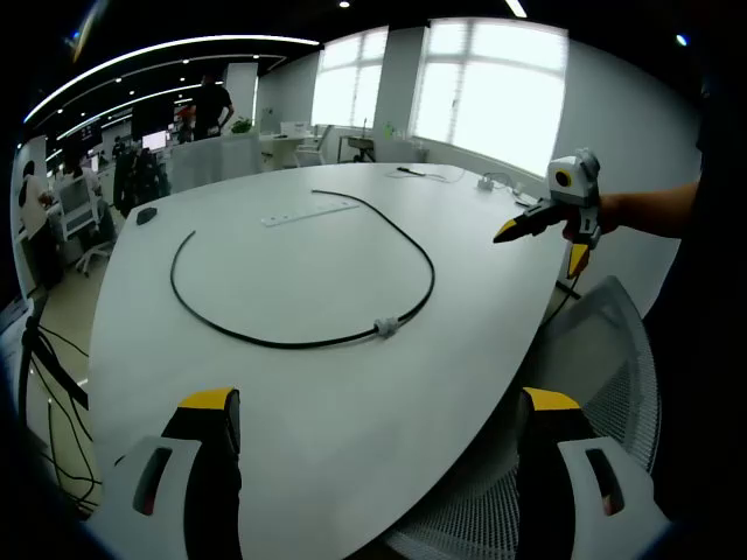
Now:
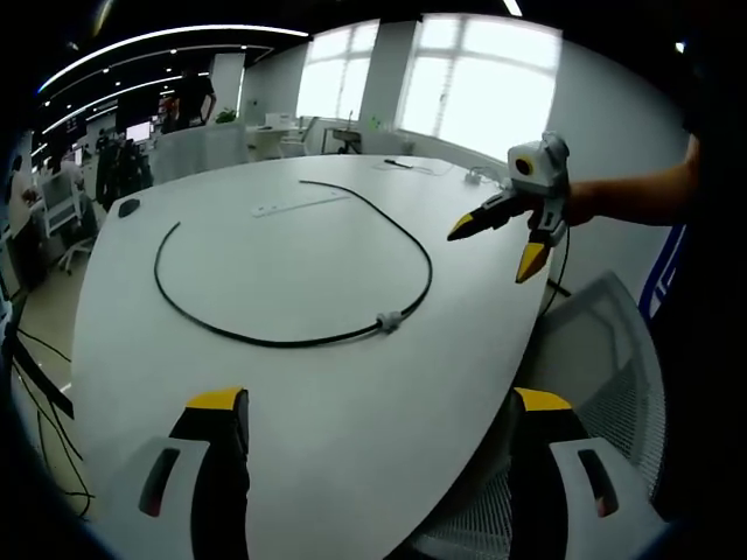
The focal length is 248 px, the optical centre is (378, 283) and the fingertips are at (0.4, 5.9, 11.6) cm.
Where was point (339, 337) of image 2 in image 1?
[339, 340]
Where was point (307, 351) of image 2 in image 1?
[310, 353]
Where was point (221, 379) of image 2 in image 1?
[225, 378]
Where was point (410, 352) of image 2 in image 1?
[409, 355]
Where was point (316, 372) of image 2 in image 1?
[314, 373]
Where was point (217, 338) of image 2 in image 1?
[227, 339]
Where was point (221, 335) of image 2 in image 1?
[231, 336]
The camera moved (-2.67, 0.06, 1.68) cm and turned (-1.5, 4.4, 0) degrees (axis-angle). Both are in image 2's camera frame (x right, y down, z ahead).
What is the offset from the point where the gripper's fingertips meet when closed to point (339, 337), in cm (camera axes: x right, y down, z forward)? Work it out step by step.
In image 1: (339, 340)
Lens distortion: small
Without the rotation = (339, 340) rotated by (1.5, -4.4, 0) degrees = (319, 334)
Disparity in x = 319 − 339 = -20 px
Pixels from centre = 319 − 378 = -59 px
Depth = (focal length × move right − pixels from centre × move ahead) ÷ disparity = (248 × (-2.67) − (-59) × 1.68) ÷ (-20) = (-662.16 − (-99.12)) ÷ (-20) = -563.04 ÷ (-20) = 28.2 cm
Right of the camera ≈ -4.6 cm
Down from the camera ≈ 6.4 cm
From the fingertips = (right, down, depth) − fingertips = (-4.6, 6.4, 28.2) − (0.4, 5.9, 11.6) = (-5.0, 0.5, 16.6) cm
Between the fingers? no
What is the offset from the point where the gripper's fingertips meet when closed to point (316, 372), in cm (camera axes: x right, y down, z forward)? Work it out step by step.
In image 1: (314, 373)
Lens distortion: small
Without the rotation = (314, 373) rotated by (1.5, -4.4, 0) degrees = (294, 368)
Disparity in x = 294 − 316 = -22 px
Pixels from centre = 294 − 378 = -84 px
Depth = (focal length × move right − pixels from centre × move ahead) ÷ disparity = (248 × (-2.67) − (-84) × 1.68) ÷ (-22) = (-662.16 − (-141.12)) ÷ (-22) = -521.04 ÷ (-22) = 23.7 cm
Right of the camera ≈ -6.3 cm
Down from the camera ≈ 9.2 cm
From the fingertips = (right, down, depth) − fingertips = (-6.3, 9.2, 23.7) − (0.4, 5.9, 11.6) = (-6.7, 3.3, 12.1) cm
Between the fingers? no
